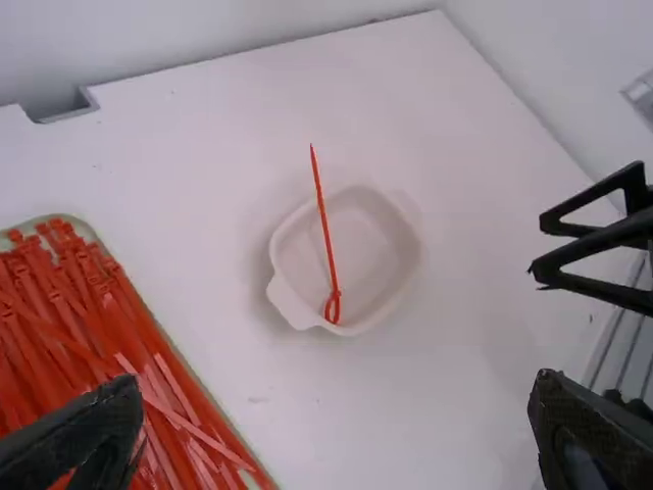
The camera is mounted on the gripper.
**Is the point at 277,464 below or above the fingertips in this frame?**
below

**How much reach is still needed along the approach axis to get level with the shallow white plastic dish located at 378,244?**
about 39.3 centimetres

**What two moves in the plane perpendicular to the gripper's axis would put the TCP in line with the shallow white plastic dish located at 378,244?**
right 5.4 centimetres / down 14.8 centimetres

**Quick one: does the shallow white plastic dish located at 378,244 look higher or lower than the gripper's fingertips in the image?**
higher

